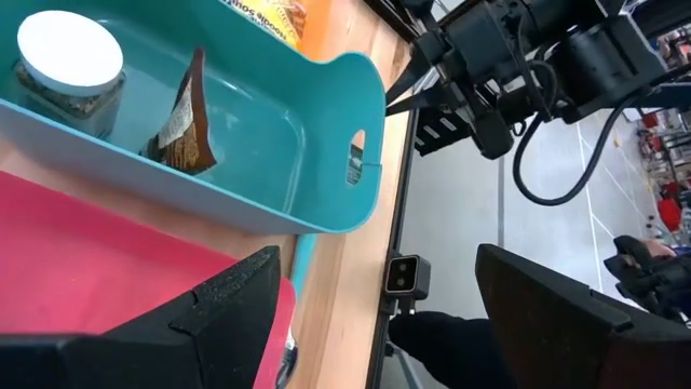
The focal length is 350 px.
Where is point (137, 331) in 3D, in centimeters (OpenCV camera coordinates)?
(-3.5, 2.2, 5.8)

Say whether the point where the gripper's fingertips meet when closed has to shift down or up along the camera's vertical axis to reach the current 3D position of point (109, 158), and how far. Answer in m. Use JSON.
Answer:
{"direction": "up", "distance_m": 0.041}

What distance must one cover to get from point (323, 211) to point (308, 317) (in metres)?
0.113

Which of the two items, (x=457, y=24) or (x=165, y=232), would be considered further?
(x=165, y=232)

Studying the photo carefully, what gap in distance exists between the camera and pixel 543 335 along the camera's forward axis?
0.250ft

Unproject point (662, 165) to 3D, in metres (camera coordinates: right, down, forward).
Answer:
(4.639, -0.473, 5.111)

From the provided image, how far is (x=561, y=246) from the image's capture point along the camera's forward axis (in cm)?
295.0

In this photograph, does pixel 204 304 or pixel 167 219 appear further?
pixel 167 219

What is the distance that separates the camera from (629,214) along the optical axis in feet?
14.309

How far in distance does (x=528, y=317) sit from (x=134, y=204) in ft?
0.965

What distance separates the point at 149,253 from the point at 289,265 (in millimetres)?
129

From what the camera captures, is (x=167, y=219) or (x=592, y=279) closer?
(x=167, y=219)

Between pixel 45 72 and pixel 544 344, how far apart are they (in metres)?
0.237

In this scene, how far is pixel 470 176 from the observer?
2320mm

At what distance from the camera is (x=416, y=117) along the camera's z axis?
570 millimetres

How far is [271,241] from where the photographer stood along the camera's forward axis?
350 mm

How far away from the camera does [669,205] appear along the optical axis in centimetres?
482.2

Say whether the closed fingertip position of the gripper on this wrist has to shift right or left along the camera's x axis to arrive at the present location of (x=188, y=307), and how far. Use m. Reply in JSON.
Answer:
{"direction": "left", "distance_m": 0.041}

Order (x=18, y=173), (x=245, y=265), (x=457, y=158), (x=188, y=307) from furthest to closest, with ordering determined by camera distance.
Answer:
(x=457, y=158) → (x=18, y=173) → (x=245, y=265) → (x=188, y=307)

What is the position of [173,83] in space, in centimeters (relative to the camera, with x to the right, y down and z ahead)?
(-16.4, -10.7, 32.5)

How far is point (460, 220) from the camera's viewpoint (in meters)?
2.112

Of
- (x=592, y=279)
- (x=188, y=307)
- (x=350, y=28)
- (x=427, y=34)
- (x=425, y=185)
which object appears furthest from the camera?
(x=592, y=279)

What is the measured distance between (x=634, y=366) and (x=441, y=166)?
2146 millimetres

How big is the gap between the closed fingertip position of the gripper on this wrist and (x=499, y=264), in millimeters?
34

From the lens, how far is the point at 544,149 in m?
3.295

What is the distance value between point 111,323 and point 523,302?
0.920 feet

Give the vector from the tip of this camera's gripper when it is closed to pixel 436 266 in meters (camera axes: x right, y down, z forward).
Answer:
(0.459, 0.345, 1.752)
